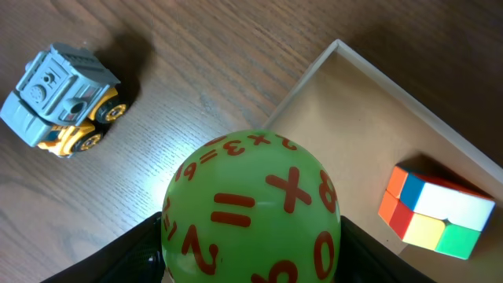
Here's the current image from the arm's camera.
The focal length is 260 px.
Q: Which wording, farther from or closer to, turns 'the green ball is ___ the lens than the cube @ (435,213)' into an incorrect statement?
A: farther from
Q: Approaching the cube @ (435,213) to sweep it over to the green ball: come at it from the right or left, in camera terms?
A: right
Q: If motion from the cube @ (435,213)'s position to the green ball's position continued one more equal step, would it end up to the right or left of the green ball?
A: left
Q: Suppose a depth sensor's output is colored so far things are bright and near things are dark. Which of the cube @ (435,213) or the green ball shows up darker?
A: the green ball
